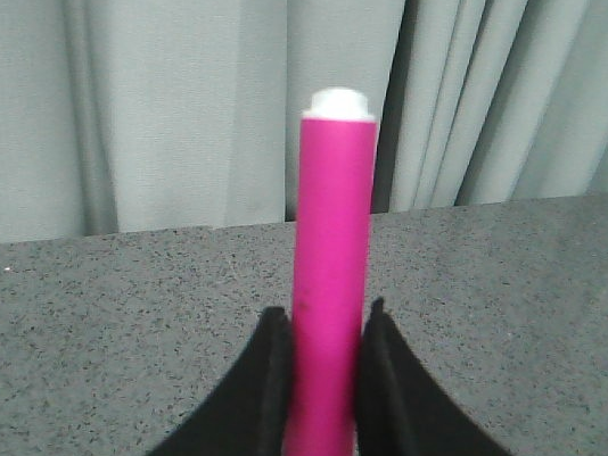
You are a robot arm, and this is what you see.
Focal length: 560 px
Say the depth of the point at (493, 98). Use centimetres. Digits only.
53
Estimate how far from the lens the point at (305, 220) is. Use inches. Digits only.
4
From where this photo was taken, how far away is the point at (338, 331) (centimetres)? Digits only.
10
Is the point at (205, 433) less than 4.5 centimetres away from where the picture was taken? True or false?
false
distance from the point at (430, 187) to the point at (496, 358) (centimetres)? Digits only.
21
